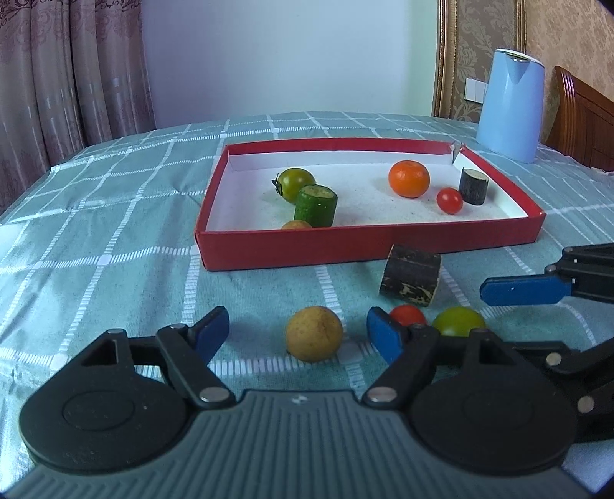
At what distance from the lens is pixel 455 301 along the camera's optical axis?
0.173m

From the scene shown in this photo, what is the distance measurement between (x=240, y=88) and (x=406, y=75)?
692 millimetres

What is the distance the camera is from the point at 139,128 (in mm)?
1112

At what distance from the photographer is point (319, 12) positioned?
2.770ft

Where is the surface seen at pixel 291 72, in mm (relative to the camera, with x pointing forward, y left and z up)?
(1010, 32, 689)

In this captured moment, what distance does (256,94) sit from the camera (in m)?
1.076

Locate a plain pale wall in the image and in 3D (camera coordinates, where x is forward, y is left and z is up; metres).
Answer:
(288,57), at (0.974, 0.043, 0.742)

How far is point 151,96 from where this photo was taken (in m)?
1.080

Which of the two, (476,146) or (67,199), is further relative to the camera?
(476,146)

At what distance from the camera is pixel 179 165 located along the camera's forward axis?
36.9 cm

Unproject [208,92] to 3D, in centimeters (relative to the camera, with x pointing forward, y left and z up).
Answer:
(107.5, 39.4, 65.2)

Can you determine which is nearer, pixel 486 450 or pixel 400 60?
pixel 486 450

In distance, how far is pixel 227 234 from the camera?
18.0 centimetres

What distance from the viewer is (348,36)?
0.895 metres

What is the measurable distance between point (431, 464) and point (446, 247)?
0.197 metres

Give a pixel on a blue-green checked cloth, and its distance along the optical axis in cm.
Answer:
[114,214], 26.7 cm

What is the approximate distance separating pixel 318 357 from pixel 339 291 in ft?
0.195

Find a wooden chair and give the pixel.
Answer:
(583,119)

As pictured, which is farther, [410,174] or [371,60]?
[371,60]

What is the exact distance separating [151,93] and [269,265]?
131.0 centimetres
